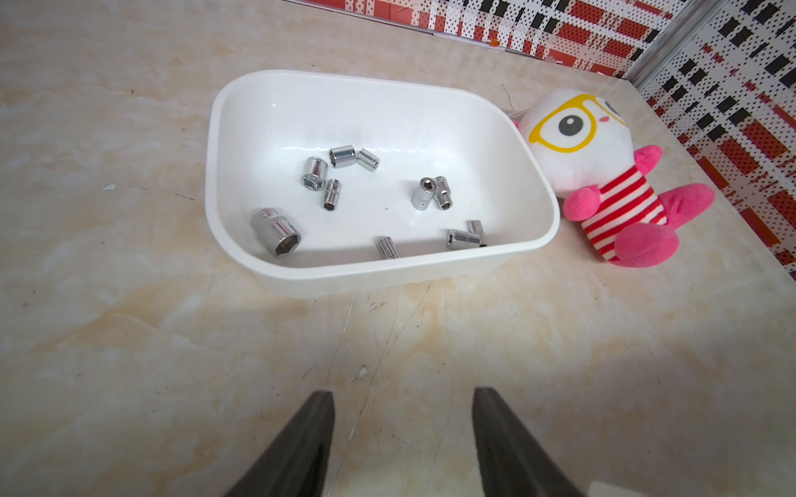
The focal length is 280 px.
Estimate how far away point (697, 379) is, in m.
0.27
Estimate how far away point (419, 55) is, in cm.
41.6
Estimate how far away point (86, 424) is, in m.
0.14
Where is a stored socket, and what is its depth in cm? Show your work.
Location: (275, 232)
Edge pixels: (261, 242), (288, 220)
Size in the image = √((288 − 261)² + (242 − 220)²) = 35 px
Physical size ≈ 2.4 cm
Distance from the camera = focal length × physical size ÷ size in the image = 280 × 2.4 ÷ 35 = 19.2 cm
